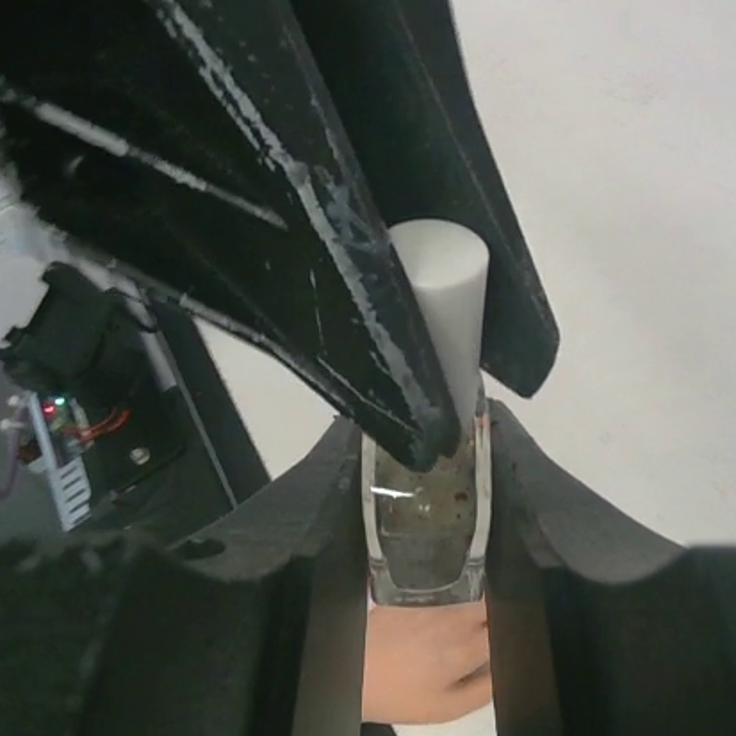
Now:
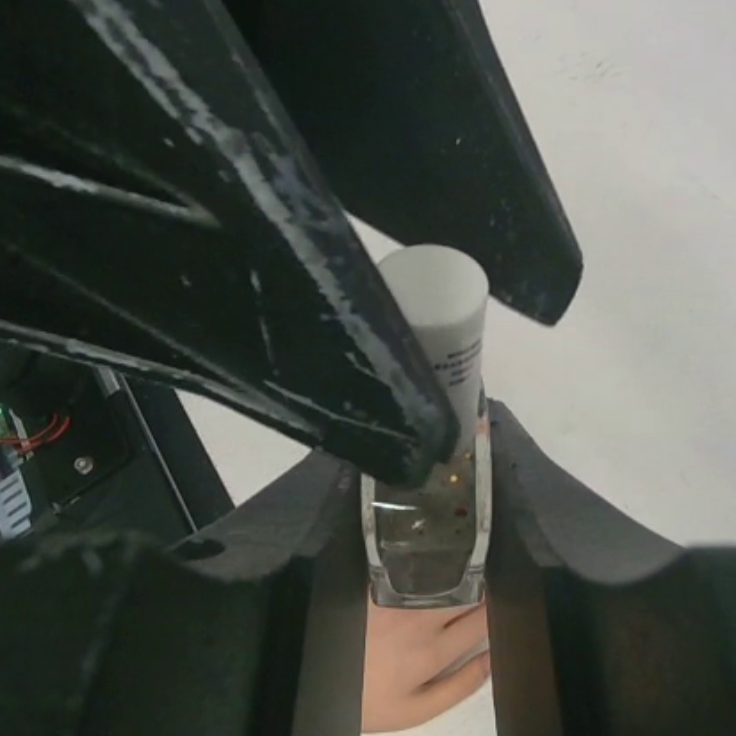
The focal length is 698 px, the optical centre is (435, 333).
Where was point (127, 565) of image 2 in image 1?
on the gripper
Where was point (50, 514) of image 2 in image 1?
[107, 500]
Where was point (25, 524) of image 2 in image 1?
[84, 509]
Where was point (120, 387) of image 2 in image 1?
[175, 383]
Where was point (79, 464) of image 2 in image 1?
[135, 454]
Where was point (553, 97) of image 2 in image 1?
[600, 116]
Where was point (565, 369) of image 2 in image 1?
[605, 381]
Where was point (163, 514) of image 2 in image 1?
[213, 505]
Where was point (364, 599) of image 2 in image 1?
on the gripper
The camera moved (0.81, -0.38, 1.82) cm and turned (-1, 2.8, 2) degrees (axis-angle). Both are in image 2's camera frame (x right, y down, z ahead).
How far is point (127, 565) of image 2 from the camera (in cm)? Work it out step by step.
Match in image 1: it moves with the camera, so can't triangulate
Estimated depth ≈ 3.9 cm
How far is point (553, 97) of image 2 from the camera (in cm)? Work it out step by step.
Match in image 1: (600, 116)
Lens distortion: small
Without the rotation = (600, 116) rotated by (1, -2.8, -2) degrees = (557, 100)
Disparity in x = 557 - 553 = 4 px, too small to triangulate
Estimated depth ≈ 63.5 cm
